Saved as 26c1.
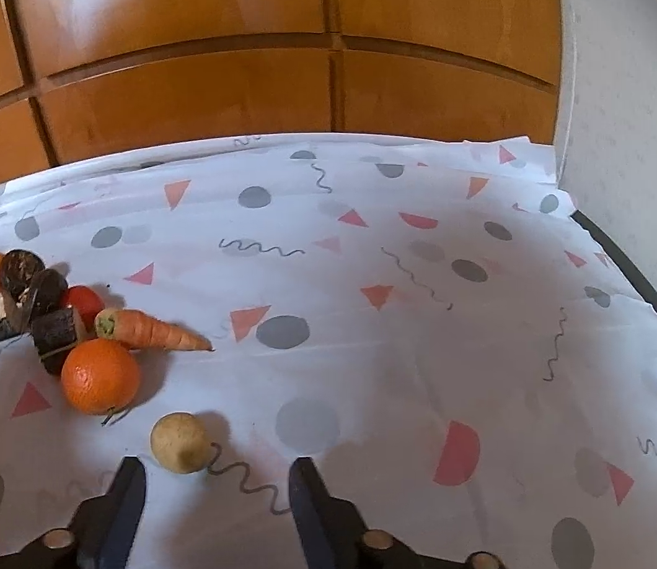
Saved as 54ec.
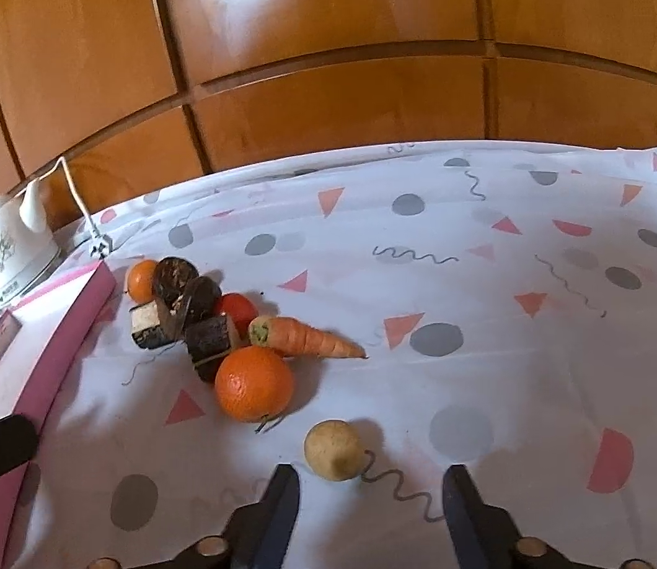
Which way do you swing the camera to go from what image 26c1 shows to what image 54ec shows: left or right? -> Left.
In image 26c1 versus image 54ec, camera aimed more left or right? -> Right.
